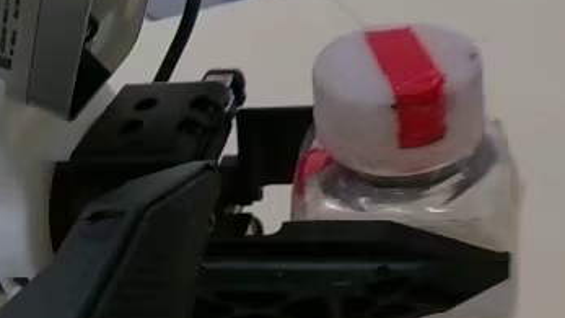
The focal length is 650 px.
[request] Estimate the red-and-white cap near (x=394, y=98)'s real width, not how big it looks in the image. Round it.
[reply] Something like 3cm.
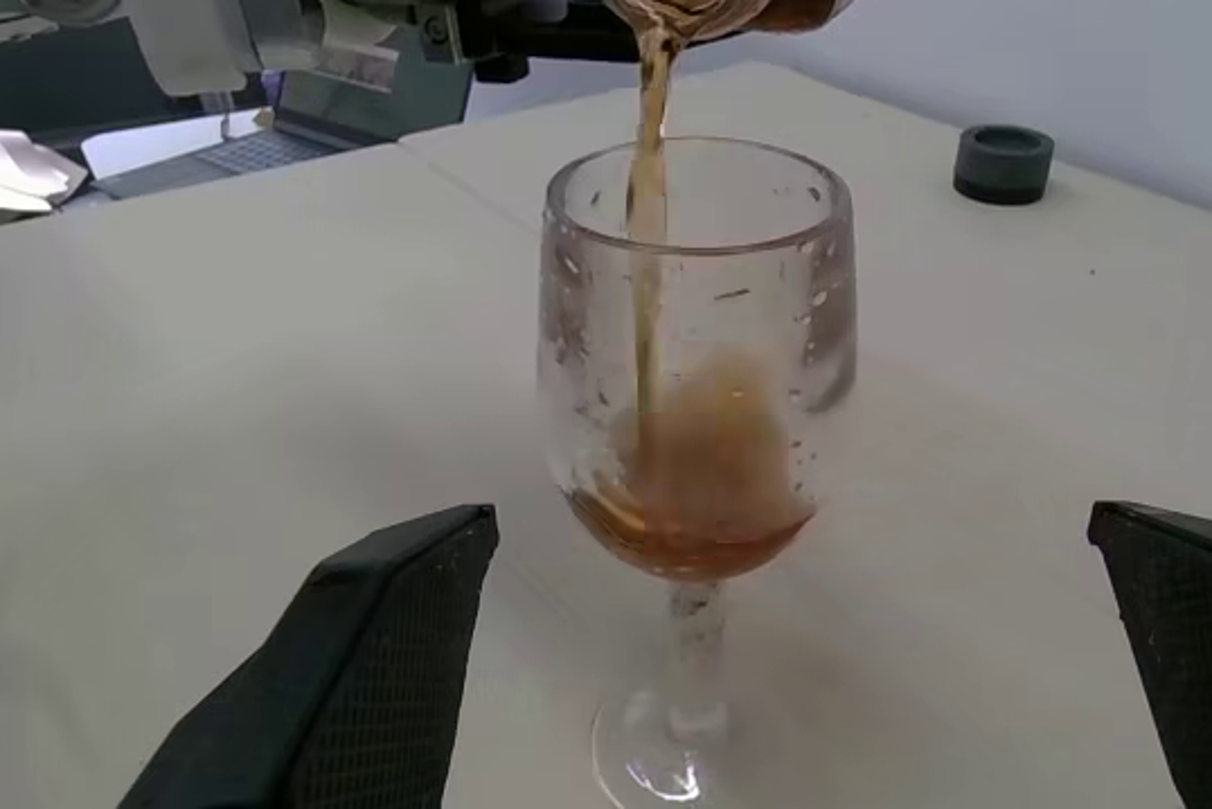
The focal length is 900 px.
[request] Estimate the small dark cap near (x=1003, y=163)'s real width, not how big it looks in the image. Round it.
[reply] Something like 7cm.
